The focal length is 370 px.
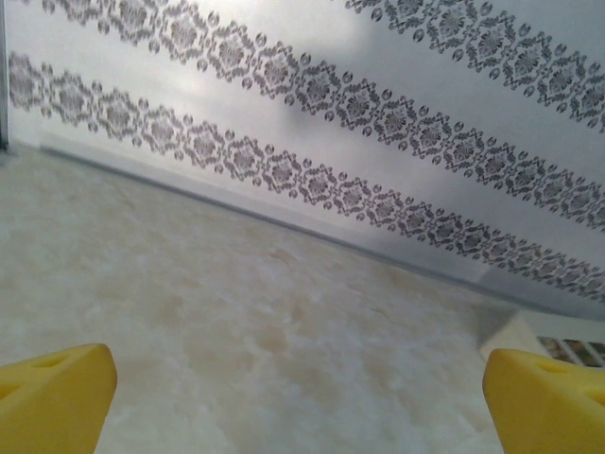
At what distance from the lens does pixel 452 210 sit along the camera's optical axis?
0.614 m

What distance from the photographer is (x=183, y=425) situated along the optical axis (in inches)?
11.97

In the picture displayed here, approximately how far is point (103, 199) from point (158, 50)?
19.9 cm

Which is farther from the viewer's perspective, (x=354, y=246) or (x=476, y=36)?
(x=354, y=246)

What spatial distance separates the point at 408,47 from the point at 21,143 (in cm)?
54.3

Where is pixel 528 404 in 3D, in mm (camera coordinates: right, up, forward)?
(49, -37, 78)

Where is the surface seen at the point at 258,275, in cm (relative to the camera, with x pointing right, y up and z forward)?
(-4.8, -5.8, 47.7)

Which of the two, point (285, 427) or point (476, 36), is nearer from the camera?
point (285, 427)

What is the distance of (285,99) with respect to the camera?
50.2 centimetres

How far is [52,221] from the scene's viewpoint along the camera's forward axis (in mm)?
414

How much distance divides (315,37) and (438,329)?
43.0 centimetres

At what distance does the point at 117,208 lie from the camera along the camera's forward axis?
470mm

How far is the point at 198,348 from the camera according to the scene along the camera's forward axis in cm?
36.4

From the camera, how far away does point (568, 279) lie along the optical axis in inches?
28.06

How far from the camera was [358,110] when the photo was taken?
514 mm

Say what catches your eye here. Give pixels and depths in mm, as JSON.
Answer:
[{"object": "back wall", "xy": [321, 142], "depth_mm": 539}]

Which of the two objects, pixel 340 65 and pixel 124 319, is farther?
pixel 340 65

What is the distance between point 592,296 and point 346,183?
58.2 centimetres
